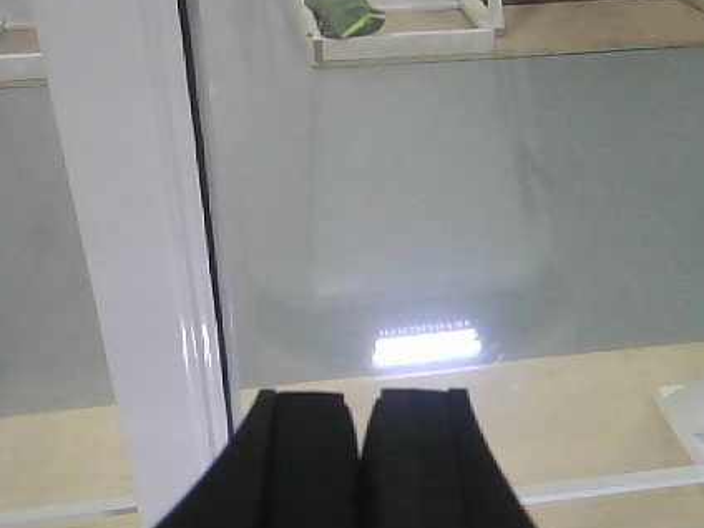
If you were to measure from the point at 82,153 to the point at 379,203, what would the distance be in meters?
0.20

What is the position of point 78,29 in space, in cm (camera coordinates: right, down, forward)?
(-15.4, -13.2, 46.2)

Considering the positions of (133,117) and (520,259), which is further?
(520,259)

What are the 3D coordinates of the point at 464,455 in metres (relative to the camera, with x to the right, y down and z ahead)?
(0.013, 0.022, 0.097)

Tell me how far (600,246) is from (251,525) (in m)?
0.57

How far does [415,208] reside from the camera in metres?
0.58

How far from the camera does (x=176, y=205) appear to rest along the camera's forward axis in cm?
54.1

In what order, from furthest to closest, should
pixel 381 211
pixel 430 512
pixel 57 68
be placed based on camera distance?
1. pixel 381 211
2. pixel 57 68
3. pixel 430 512

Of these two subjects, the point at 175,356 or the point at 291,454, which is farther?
the point at 175,356

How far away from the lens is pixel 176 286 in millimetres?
579

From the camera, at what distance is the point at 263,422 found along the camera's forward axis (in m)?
0.11

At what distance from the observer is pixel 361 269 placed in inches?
23.64

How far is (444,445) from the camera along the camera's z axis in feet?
0.32

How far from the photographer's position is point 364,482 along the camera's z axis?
94mm

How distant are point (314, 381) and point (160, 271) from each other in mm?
161

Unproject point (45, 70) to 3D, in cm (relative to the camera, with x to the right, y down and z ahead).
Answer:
(-17.7, -11.2, 47.5)

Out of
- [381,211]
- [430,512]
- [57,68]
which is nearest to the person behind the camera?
[430,512]

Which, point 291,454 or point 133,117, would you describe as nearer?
point 291,454

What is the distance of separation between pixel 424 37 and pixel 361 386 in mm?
294

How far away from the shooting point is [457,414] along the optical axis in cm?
10.6

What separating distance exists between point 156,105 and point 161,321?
16.9cm

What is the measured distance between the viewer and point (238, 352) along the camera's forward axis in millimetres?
626

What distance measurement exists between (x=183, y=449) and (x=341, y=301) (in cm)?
18.1
